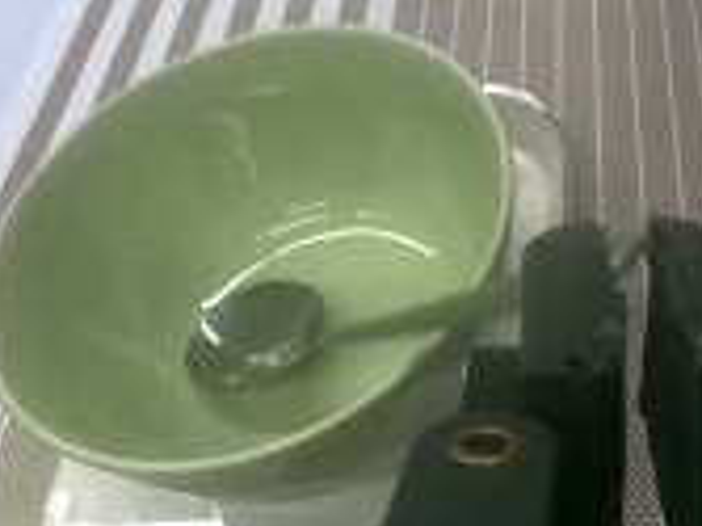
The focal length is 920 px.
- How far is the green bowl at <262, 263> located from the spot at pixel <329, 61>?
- 6.4 centimetres
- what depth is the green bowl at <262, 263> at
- 27.6 centimetres
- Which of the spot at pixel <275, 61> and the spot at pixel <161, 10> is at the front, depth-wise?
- the spot at pixel <275, 61>
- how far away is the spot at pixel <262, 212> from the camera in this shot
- 27.5 centimetres
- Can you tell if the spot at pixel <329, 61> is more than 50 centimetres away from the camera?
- no
